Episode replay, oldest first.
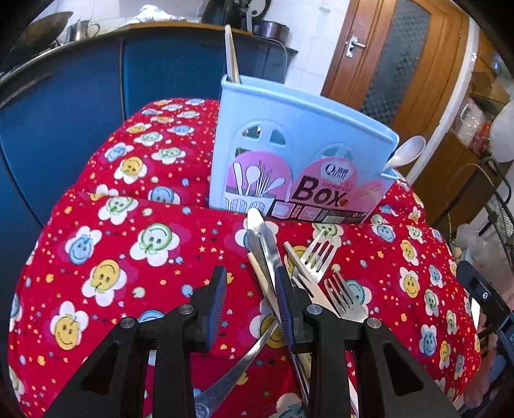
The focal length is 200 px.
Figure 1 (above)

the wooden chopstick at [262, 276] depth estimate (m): 0.14
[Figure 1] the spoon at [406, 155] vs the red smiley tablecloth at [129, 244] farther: spoon
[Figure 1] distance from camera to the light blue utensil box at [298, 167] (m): 0.15
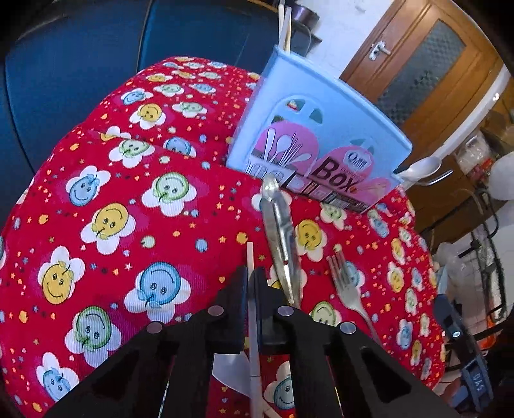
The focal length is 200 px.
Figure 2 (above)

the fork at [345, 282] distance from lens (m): 0.16
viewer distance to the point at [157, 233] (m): 0.12
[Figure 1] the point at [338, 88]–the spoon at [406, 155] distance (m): 1.28
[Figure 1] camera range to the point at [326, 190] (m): 0.16
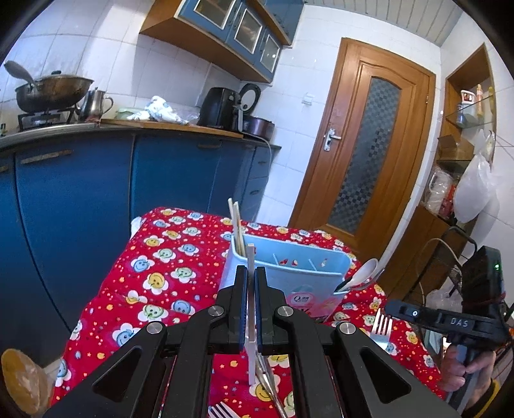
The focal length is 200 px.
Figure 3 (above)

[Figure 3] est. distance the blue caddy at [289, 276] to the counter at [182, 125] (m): 0.61
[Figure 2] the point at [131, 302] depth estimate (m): 0.09
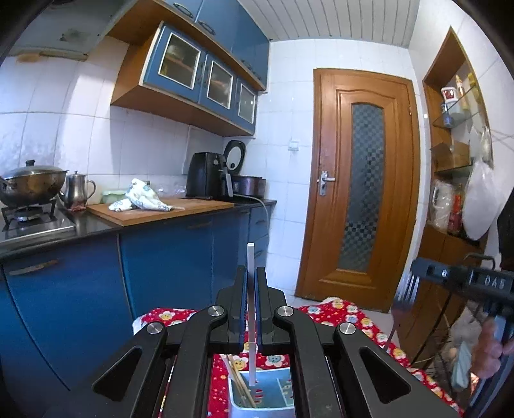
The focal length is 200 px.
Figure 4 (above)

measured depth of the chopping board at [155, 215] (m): 0.55
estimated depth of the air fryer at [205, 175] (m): 1.11
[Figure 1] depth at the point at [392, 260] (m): 0.18
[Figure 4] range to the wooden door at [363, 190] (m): 1.26
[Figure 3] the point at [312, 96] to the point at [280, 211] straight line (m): 1.00
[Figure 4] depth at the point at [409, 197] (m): 1.11
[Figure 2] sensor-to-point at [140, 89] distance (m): 0.18
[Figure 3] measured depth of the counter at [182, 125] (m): 0.59
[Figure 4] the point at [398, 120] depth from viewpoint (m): 1.04
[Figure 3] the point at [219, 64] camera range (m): 1.11
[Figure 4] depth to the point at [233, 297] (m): 0.09
